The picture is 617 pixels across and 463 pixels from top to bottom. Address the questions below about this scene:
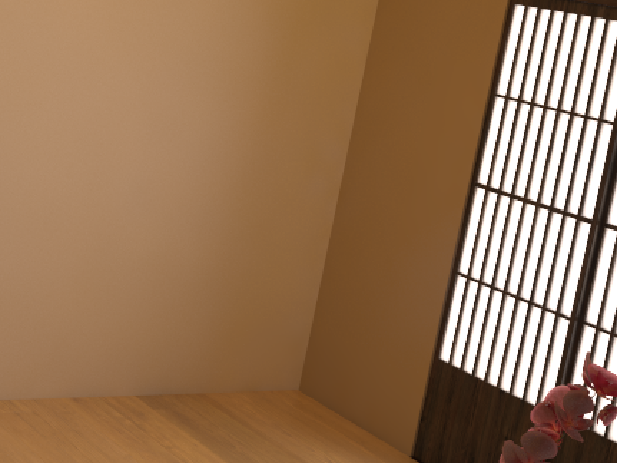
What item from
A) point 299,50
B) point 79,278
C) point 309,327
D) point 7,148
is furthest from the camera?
point 309,327

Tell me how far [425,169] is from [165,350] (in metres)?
1.37

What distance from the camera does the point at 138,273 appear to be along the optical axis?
17.6ft

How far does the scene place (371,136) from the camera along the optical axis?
5786 millimetres

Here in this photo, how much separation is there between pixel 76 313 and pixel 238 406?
885mm

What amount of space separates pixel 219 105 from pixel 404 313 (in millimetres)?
1204

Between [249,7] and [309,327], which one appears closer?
[249,7]

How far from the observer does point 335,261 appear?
5.94 metres

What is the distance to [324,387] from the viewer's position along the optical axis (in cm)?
596

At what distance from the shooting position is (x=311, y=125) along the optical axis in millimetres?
5738

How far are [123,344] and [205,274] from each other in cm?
47

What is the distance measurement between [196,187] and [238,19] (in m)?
0.74

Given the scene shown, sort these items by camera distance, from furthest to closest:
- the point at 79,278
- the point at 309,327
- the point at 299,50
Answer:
1. the point at 309,327
2. the point at 299,50
3. the point at 79,278

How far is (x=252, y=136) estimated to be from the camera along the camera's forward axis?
5.55m

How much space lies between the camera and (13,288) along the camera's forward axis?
198 inches

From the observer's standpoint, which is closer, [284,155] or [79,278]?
[79,278]

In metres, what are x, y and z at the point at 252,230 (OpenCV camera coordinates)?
(-0.25, -0.01, 5.69)

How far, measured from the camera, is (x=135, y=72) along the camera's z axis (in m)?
5.11

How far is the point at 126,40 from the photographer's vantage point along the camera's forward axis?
16.6 feet

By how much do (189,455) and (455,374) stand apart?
1.15 metres

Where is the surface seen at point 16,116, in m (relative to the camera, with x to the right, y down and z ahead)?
(-1.12, -0.44, 4.84)

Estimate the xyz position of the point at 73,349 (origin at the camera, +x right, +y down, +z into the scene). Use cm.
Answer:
(-97, 48, 528)

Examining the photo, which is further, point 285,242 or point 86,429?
point 285,242
